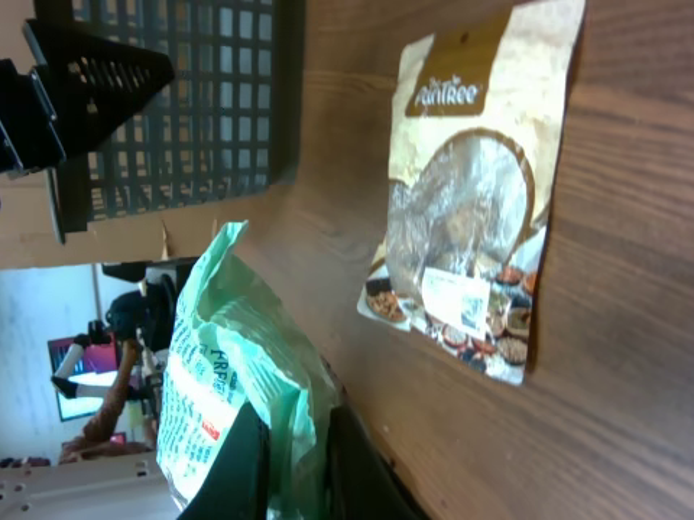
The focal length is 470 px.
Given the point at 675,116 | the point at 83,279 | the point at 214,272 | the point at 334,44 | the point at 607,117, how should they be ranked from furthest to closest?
the point at 83,279 > the point at 334,44 > the point at 607,117 > the point at 675,116 > the point at 214,272

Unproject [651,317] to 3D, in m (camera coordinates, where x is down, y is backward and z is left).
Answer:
(0.029, -0.244, -0.151)

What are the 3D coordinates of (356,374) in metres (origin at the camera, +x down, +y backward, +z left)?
(0.125, -0.513, -0.009)

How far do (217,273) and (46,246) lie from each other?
0.834 metres

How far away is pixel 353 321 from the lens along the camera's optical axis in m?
0.508

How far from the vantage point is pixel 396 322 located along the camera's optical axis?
38.2 centimetres

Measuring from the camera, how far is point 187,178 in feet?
1.662

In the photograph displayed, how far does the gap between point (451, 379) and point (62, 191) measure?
0.395 metres

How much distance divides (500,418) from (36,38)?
362mm

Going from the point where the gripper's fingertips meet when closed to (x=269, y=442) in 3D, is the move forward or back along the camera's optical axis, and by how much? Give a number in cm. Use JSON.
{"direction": "back", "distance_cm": 1.9}

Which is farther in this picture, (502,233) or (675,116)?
(502,233)

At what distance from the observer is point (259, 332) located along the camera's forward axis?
9.9 centimetres

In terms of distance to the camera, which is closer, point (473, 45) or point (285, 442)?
point (285, 442)

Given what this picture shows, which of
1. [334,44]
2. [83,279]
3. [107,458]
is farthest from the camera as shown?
[83,279]

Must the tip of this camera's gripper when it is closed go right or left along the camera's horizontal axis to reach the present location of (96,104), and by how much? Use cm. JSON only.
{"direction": "left", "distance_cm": 12.9}

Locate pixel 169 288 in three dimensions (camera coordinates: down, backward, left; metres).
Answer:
(0.260, -4.214, 1.633)

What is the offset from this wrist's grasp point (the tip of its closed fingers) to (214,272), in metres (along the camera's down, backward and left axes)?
(-0.031, -0.019, 0.026)

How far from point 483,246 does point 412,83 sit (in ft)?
0.443

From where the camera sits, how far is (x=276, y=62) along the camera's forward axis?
0.523 meters

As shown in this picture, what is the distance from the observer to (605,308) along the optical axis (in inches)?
10.39

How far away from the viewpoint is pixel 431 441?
1.343ft

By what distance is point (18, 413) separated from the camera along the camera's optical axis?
4181mm

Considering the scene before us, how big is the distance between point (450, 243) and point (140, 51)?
0.745 feet

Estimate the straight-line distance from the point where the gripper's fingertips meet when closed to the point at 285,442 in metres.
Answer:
0.014

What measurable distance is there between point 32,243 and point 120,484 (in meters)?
0.576

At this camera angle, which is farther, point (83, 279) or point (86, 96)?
point (83, 279)

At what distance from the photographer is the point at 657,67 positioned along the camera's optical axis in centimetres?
22.9
